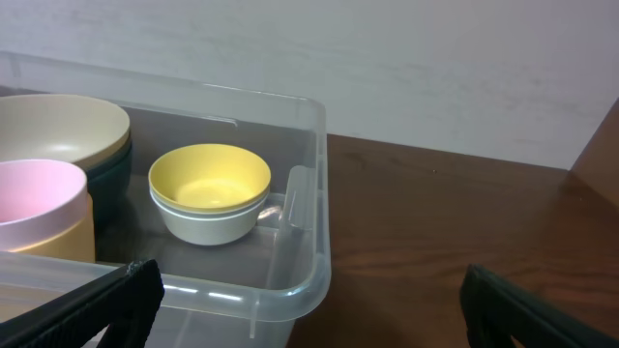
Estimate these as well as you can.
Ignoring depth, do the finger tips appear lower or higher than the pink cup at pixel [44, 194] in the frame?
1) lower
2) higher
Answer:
1
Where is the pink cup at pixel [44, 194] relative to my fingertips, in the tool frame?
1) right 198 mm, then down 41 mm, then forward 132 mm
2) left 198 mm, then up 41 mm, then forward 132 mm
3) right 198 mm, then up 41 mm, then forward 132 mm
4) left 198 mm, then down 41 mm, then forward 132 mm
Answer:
4
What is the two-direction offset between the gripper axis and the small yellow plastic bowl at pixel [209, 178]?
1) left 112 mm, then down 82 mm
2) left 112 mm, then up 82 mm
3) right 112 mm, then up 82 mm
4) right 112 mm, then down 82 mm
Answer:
1
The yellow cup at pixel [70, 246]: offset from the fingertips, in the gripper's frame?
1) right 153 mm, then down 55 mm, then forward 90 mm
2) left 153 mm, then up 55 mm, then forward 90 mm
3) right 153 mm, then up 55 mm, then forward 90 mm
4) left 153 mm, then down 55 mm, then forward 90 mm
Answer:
4
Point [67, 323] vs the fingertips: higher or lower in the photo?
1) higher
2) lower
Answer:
2
